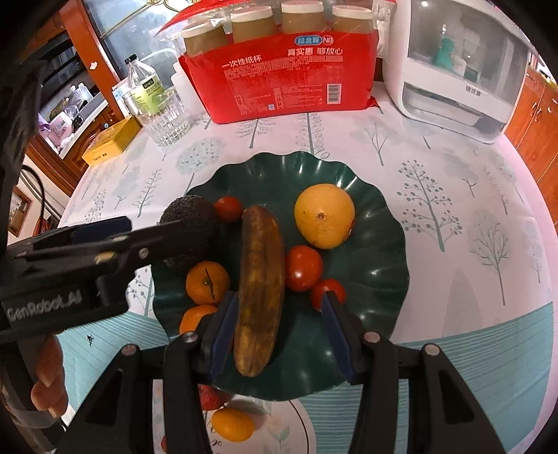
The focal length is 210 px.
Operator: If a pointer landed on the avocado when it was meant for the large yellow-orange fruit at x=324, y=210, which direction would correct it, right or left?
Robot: right
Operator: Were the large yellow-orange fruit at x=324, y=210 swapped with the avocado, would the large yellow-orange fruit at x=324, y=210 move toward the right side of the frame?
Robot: no
